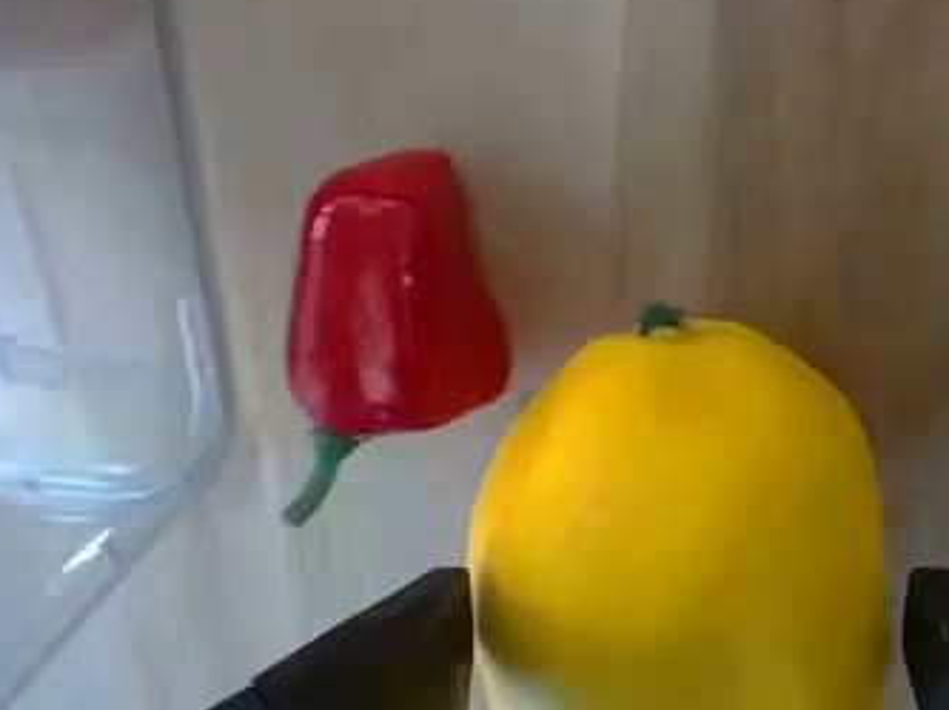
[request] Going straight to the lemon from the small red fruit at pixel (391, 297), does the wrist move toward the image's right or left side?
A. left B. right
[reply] B
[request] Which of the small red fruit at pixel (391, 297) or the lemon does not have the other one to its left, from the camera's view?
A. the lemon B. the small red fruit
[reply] B
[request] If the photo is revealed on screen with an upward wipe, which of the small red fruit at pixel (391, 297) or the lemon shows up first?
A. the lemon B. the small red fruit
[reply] A
